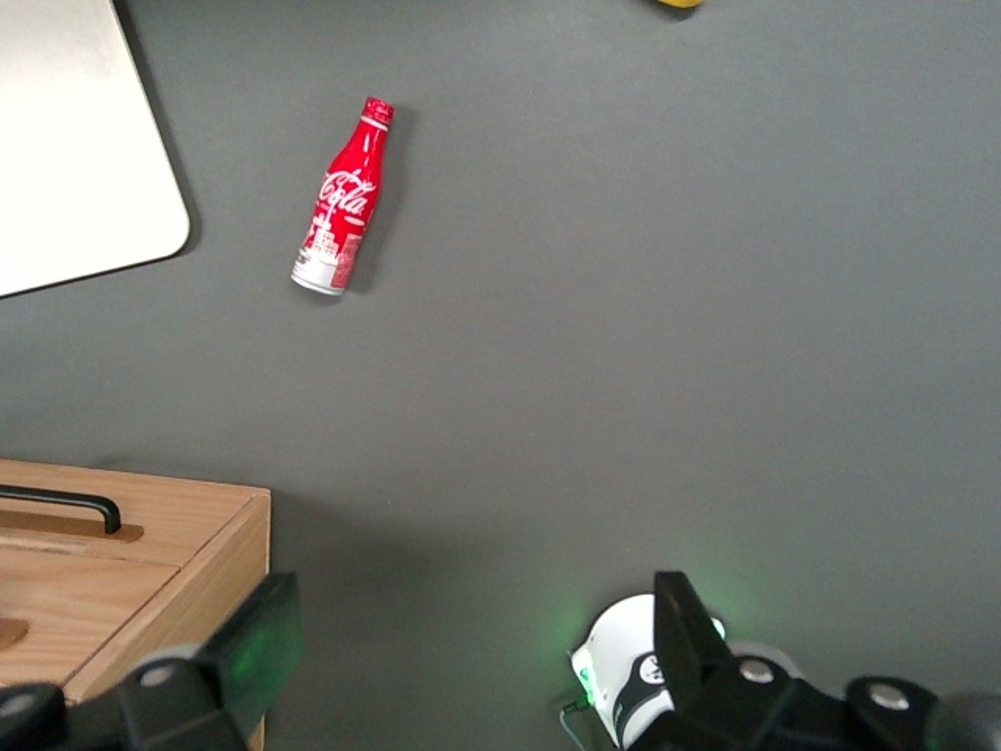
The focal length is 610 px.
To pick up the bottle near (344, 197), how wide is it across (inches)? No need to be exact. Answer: 2 inches
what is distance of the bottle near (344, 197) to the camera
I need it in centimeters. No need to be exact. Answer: 56 centimeters
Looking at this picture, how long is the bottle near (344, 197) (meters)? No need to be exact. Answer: 0.19 meters
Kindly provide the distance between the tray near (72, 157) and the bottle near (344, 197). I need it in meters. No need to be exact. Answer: 0.28 meters
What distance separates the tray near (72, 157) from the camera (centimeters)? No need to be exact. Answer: 59 centimeters
